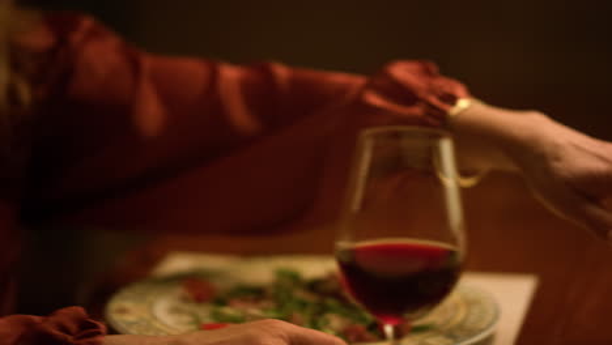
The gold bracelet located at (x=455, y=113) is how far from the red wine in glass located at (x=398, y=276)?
8.8 inches
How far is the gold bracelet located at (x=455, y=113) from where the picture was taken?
35.6 inches
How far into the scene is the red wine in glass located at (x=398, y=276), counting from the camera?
28.5 inches
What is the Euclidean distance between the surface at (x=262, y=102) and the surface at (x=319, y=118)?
2.4 inches
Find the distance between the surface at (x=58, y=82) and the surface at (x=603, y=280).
21.2 inches
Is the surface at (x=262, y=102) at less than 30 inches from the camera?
No
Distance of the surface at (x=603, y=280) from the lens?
31.1 inches
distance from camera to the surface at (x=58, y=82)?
41.2 inches
